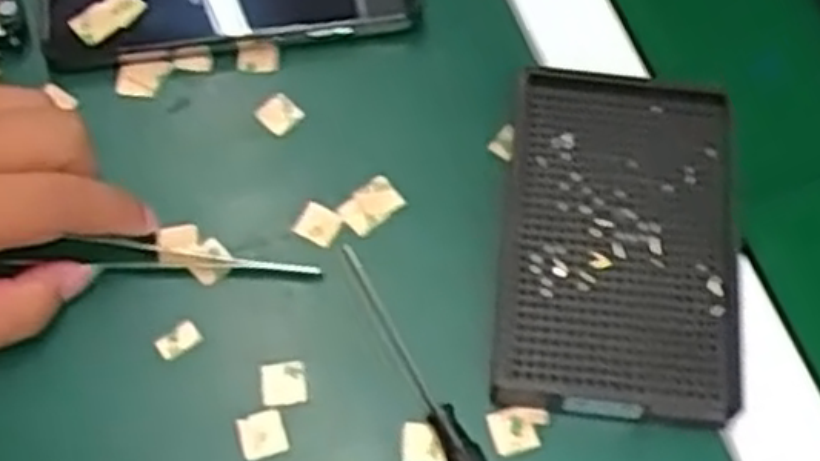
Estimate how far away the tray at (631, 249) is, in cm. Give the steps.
Endpoints: (614, 76), (614, 419)
Real span ≈ 13.6 cm
Apparent span = 419 - 76 = 343 px
Focal length ≈ 1100 px
Depth = focal length × real span / apparent span = 1100 × 13.6 / 343 = 43.6 cm
